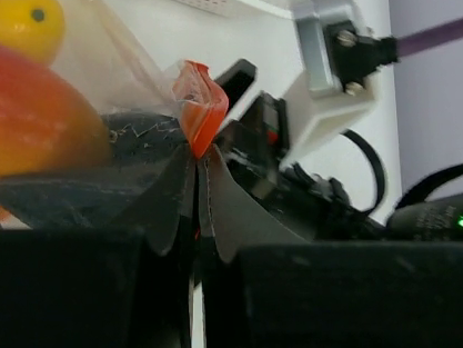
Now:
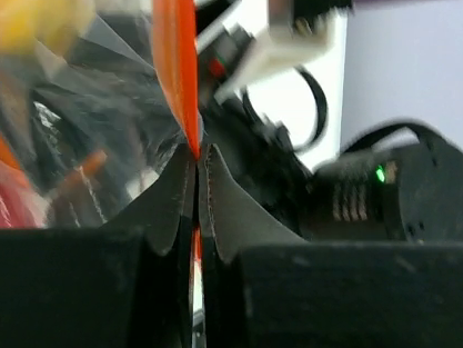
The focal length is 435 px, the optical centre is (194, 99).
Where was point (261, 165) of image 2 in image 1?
moved
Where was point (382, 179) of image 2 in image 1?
moved
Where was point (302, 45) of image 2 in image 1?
moved
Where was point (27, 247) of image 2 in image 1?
on the gripper
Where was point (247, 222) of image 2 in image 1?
on the gripper
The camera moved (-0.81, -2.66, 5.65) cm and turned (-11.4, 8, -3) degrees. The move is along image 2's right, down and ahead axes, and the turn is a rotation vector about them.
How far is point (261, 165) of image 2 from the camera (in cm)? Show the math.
Match in image 1: it moved, so can't triangulate
Depth by eye: about 20.7 cm
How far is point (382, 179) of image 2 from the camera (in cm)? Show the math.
Match in image 1: it moved, so can't triangulate
Depth by eye: about 15.9 cm
